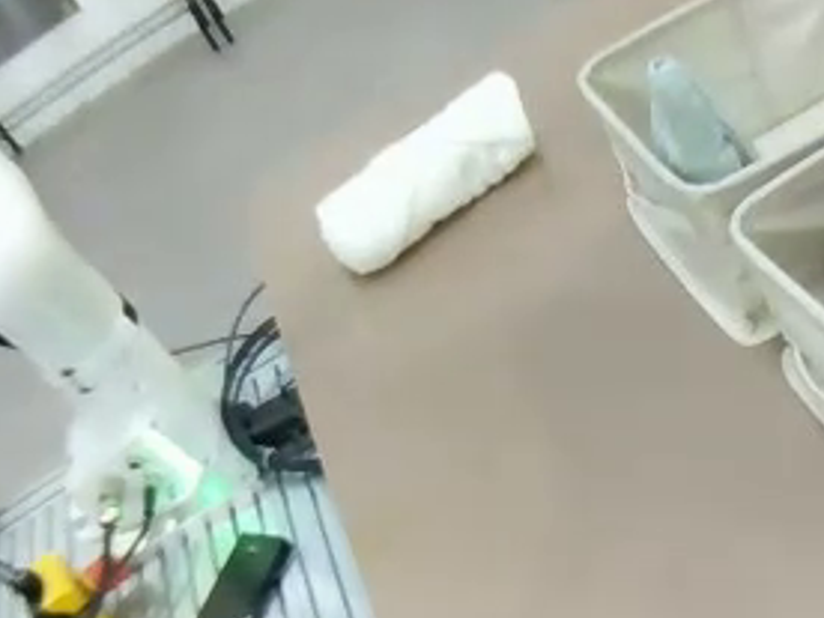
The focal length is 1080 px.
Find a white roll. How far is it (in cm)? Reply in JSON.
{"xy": [479, 138], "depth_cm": 94.8}
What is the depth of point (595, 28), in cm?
112.5
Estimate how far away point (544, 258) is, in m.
0.899
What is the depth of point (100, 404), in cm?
101.6
